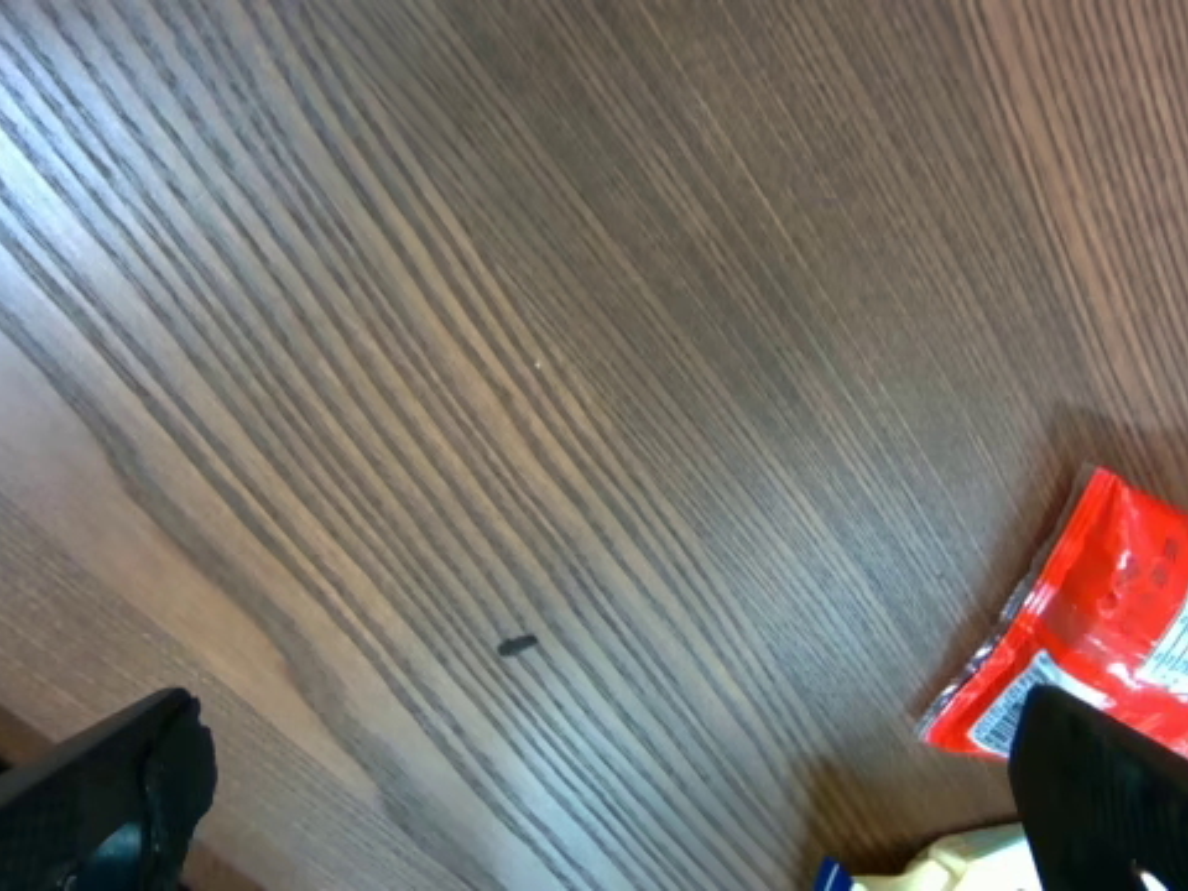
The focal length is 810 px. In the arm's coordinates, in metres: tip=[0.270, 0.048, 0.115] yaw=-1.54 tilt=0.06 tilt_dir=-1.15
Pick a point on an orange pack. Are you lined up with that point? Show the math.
Orange pack: at (1159, 619)
Spot straight below the gripper: (585, 370)
Offset right in the image ≈ 0.171 m
Offset up in the image ≈ -0.075 m
Image right, in the arm's axes = (cos(yaw), sin(yaw)) = (cos(-1.54), sin(-1.54)) = (0.031, -1.000)
Image up, in the arm's axes = (-sin(yaw), cos(yaw)) = (1.000, 0.031)
Move = offset right × image right + offset up × image up = 0.171 × (0.031, -1.000) + (-0.075) × (1.000, 0.031) = (-0.070, -0.173) m
Target = tip + move = (0.270, 0.048) + (-0.070, -0.173) = (0.200, -0.125) m
Distance to move = √((-0.070)² + (-0.173)²) = 0.187 m
Lined up (within 0.02 m)? 0.187 ≥ 0.02, so no
